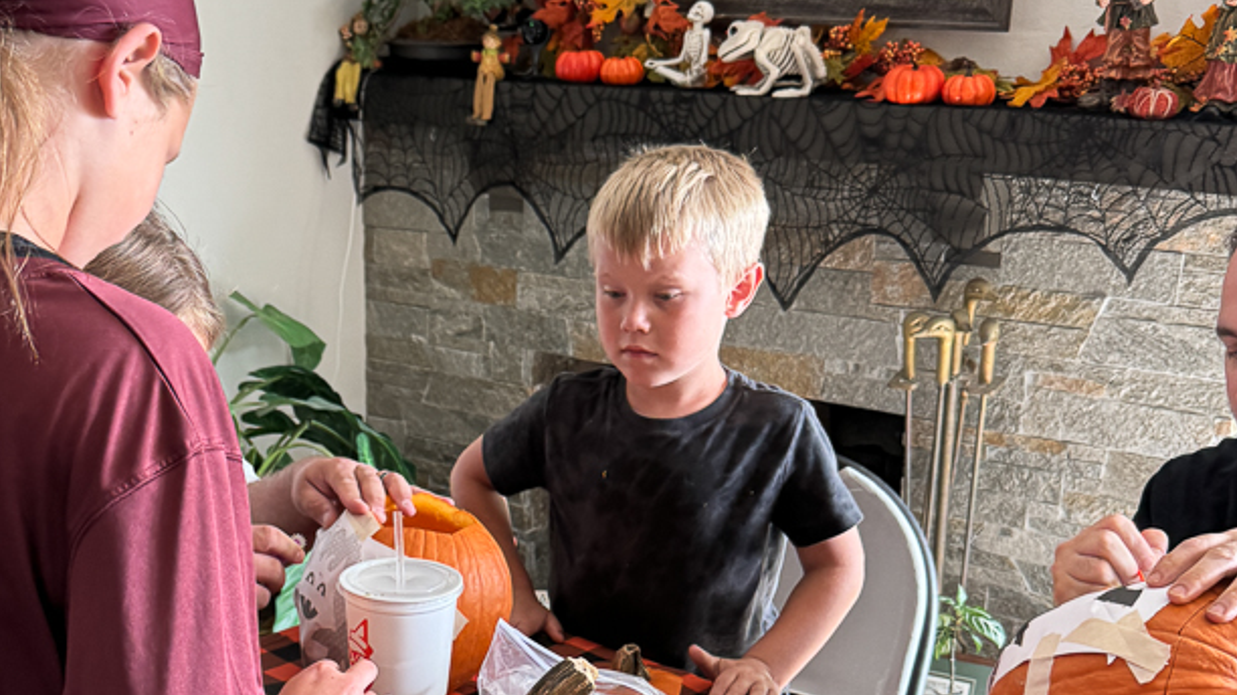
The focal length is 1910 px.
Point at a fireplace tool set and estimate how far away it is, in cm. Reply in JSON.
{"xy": [950, 413], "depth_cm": 368.7}
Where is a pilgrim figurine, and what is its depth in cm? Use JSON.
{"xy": [1132, 1], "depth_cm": 322.0}
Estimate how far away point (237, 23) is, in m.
4.240
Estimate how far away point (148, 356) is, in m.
1.300
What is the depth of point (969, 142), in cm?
342.9
